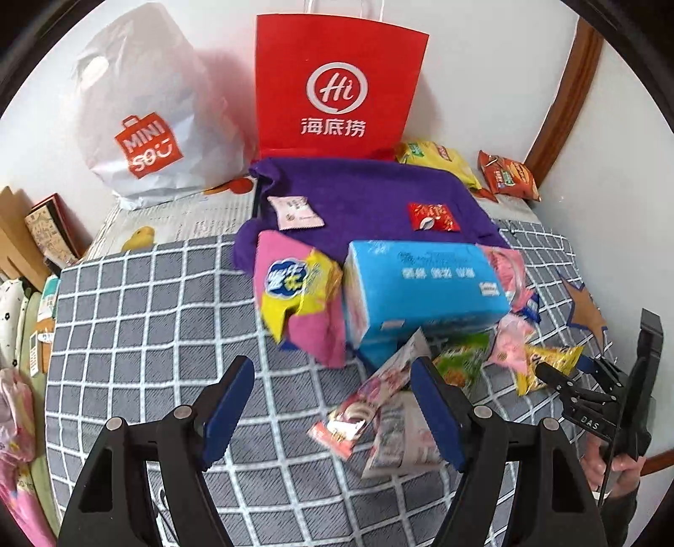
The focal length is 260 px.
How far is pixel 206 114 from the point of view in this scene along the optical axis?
255mm

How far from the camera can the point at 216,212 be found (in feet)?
1.07

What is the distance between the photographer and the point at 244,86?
0.32 meters

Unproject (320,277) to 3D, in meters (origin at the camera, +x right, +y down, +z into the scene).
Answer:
(-0.009, -0.011, 0.202)

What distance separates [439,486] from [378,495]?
0.06m

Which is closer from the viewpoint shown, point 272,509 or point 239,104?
point 272,509

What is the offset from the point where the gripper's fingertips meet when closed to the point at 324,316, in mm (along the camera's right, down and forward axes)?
(-6, -15, 75)

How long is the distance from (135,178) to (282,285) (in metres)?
0.31

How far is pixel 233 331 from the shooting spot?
0.23 m

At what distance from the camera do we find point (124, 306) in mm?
223

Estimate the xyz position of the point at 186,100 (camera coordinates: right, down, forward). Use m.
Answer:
(-0.182, -0.238, 0.217)

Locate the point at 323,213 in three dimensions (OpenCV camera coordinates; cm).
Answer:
(-1.2, -10.5, 33.6)

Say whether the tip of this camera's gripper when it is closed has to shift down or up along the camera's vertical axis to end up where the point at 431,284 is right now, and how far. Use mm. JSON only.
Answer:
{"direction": "up", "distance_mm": 41}

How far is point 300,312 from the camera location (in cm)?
19.6

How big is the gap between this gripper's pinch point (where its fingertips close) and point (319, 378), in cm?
9.4

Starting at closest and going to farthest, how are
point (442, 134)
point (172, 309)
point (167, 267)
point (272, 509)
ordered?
point (272, 509) → point (172, 309) → point (167, 267) → point (442, 134)

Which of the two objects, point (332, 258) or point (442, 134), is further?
point (442, 134)

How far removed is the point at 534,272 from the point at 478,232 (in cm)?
12.8

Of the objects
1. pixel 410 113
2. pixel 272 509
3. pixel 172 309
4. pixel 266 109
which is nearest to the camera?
pixel 272 509

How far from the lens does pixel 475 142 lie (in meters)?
0.47

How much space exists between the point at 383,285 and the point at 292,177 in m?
0.26

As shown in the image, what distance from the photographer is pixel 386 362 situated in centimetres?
21.2

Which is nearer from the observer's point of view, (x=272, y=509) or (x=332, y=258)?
(x=272, y=509)

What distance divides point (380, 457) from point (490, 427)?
0.13 meters

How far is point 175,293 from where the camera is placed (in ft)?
0.79

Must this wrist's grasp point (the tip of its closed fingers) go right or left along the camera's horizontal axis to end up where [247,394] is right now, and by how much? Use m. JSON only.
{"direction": "left", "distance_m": 0.036}

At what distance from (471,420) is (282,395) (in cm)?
16.8
